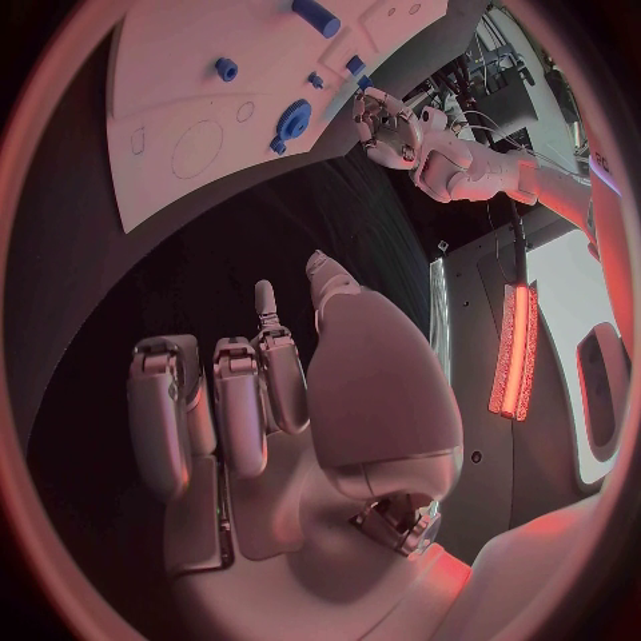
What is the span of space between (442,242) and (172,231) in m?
3.427

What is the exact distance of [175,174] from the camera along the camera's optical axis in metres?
0.131

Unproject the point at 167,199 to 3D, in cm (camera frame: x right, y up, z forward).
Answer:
(-16.9, 11.1, 14.7)

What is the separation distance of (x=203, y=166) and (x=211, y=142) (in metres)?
0.029

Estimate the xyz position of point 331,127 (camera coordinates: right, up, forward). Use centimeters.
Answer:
(4.0, 38.1, 34.6)

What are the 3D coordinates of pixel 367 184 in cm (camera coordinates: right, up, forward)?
(56.6, 117.6, 169.7)

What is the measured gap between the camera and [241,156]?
0.202 metres

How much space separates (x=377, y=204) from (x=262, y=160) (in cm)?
185.1

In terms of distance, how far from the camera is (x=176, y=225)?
21.2 cm

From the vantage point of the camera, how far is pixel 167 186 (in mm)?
133

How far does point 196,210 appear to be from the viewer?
0.234 meters

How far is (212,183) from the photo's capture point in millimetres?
219

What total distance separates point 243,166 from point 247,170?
4.3cm

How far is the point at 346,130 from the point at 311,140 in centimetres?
18.8

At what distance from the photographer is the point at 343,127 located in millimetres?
384

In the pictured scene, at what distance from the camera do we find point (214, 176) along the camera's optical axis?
19.1cm

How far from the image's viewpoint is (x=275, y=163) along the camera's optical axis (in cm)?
31.6
